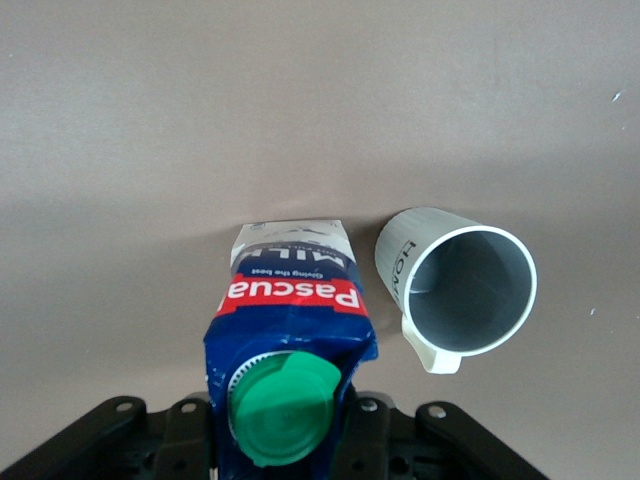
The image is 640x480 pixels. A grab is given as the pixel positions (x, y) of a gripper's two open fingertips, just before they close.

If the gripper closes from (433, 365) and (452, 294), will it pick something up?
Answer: Yes

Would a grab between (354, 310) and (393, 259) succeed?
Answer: No

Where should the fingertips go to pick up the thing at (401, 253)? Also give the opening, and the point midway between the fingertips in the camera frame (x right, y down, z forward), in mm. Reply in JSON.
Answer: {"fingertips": [[382, 332], [425, 286]], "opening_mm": 43, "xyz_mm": [55, 45, 263]}

